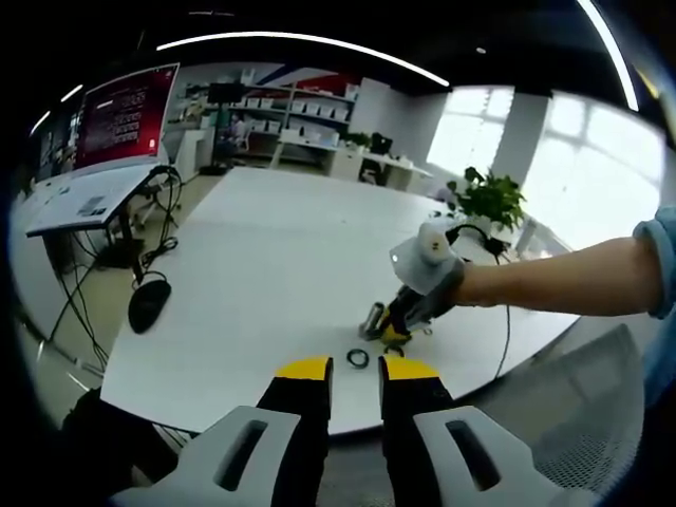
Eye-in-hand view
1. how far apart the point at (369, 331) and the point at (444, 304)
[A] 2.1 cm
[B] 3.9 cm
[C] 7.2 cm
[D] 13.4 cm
[D]
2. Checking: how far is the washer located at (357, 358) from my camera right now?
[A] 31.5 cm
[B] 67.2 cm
[A]
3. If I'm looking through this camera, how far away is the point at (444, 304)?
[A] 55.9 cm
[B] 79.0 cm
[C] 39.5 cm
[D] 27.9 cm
[D]
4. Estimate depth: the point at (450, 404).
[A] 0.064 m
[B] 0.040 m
[A]
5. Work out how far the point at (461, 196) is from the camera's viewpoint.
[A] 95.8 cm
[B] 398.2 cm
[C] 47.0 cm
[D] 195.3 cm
[A]
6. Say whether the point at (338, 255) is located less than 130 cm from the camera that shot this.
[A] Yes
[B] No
[A]
